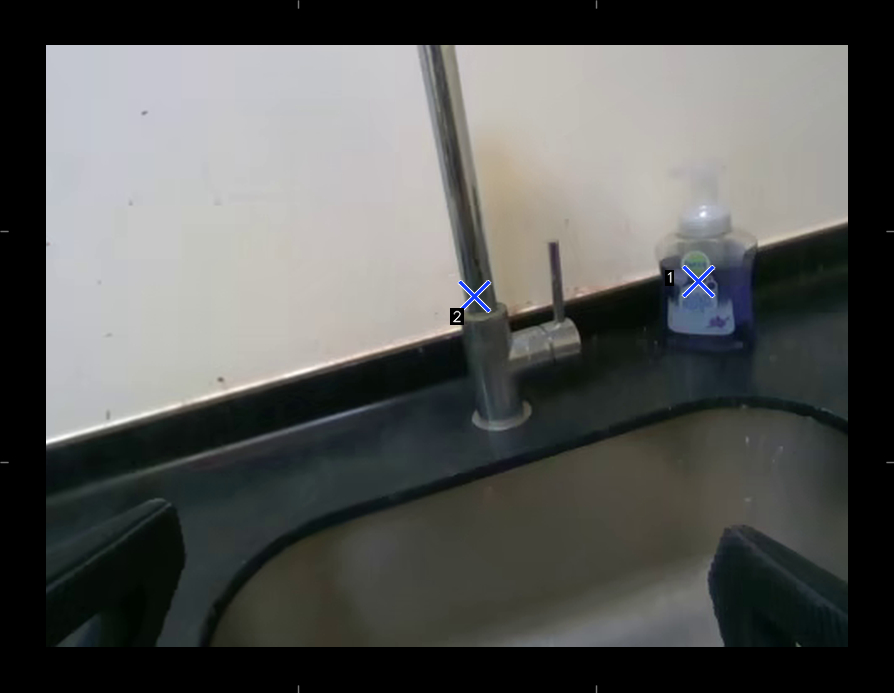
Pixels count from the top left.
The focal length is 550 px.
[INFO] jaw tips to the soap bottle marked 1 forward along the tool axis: 37.0cm
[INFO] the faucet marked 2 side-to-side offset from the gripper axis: right 1.5cm
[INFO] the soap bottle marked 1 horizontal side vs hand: right
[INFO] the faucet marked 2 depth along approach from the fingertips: 30.5cm
